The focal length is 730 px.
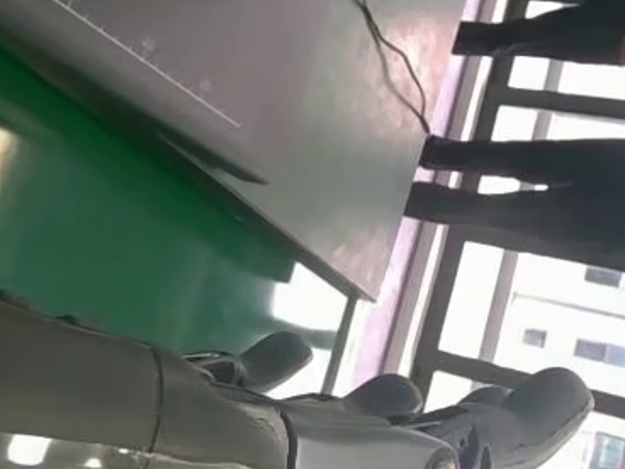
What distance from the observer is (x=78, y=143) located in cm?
46.1

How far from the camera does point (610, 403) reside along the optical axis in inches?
103.18

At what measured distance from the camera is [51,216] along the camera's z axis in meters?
0.456

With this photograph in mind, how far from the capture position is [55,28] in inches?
12.50

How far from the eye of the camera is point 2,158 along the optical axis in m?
0.419

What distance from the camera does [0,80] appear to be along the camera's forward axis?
0.409 m

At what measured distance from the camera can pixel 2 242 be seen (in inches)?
16.93

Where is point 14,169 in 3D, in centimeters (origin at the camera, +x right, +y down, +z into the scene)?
(-16.5, -3.7, 42.7)

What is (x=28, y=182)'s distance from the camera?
17.17 inches

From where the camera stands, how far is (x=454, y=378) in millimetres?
2769
